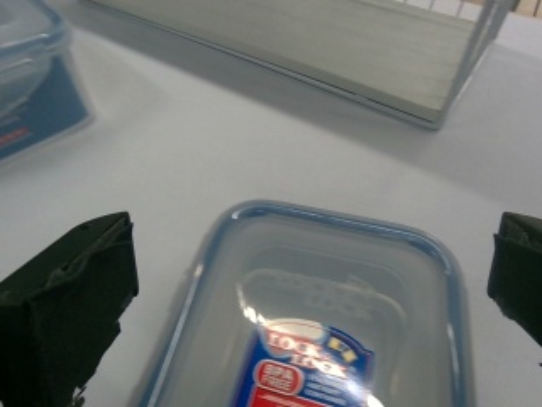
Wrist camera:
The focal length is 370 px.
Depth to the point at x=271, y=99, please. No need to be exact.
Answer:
about 28 cm
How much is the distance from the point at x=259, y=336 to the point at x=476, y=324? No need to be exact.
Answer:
about 11 cm
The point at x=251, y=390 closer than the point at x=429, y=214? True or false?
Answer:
true
